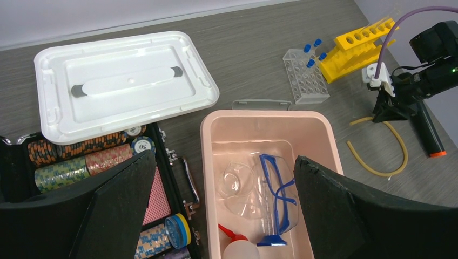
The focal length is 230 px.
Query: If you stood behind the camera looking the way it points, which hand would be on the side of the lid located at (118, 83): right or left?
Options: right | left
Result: left
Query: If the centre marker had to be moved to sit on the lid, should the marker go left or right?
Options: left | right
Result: left
